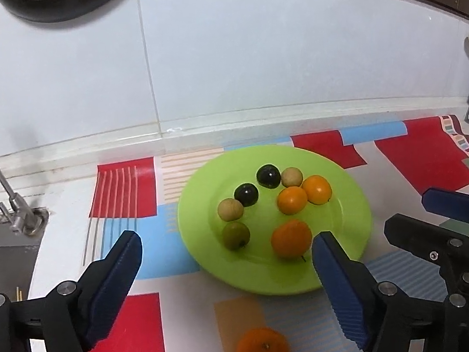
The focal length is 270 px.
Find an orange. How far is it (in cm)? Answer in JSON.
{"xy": [262, 351], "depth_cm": 15.9}
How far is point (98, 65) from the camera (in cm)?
29.5
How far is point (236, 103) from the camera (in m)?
0.371
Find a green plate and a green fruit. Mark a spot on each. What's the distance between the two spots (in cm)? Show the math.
Green plate: at (252, 268), depth ~ 23.8 cm
Green fruit: at (235, 233), depth ~ 25.6 cm
Offset in the image plane ~ 3.4 cm
Depth offset = 25.6 - 23.8 = 1.8 cm
Distance = sqrt(offset in the image plane**2 + depth offset**2) = sqrt(3.4**2 + 1.8**2) = 3.8 cm
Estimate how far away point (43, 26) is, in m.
0.242
